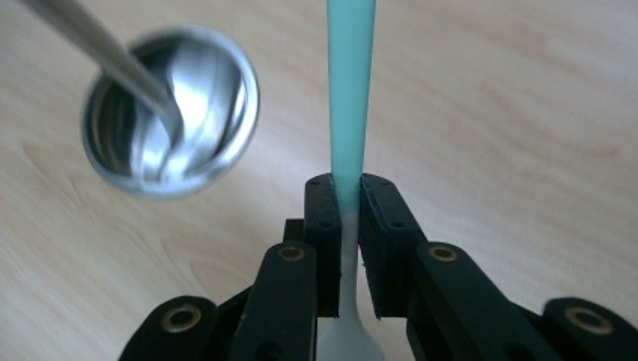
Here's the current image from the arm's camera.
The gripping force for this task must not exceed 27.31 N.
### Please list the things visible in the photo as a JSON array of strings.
["black gripper", "teal-handled utensil", "round metal container", "long-handled item in the container", "light wood-grain surface"]

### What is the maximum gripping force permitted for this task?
27.31 N

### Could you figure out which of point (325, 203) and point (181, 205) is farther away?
point (181, 205)

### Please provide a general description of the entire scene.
A black gripper holds a slender utensil with a teal handle and a pale, widening lower end. At the upper left, a shiny round metal container with a long-handled item inside it appears out of focus. The background is a light surface with a wood-grain pattern.

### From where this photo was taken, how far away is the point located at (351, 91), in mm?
81

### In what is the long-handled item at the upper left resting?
A round, shiny metal container.

